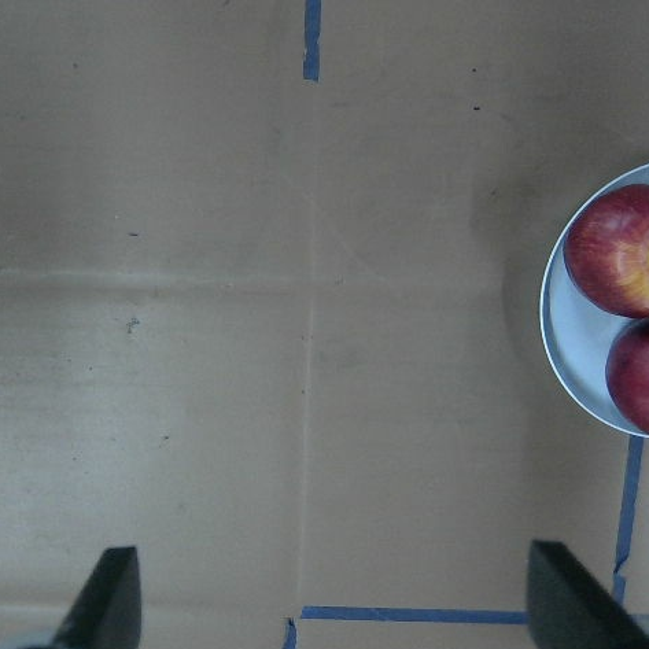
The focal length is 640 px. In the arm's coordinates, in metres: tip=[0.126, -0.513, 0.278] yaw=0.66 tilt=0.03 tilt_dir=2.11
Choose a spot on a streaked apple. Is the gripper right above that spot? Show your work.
Streaked apple: at (641, 246)
Going straight down, the gripper lands at: (302, 383)
Error right in the picture ~ 0.190 m
Error up in the picture ~ 0.087 m
Picture right, in the arm's axes = (cos(yaw), sin(yaw)) = (cos(0.66), sin(0.66)) = (0.790, 0.613)
Picture up, in the arm's axes = (-sin(yaw), cos(yaw)) = (-0.613, 0.790)
Move = error right * picture right + error up * picture up = 0.190 * (0.790, 0.613) + 0.087 * (-0.613, 0.790) = (0.097, 0.185) m
New position = tip + move = (0.126, -0.513) + (0.097, 0.185) = (0.223, -0.328) m
Distance to move = sqrt(0.097**2 + 0.185**2) = 0.209 m
Lined up (within 0.02 m)? 0.209 >= 0.02, so no
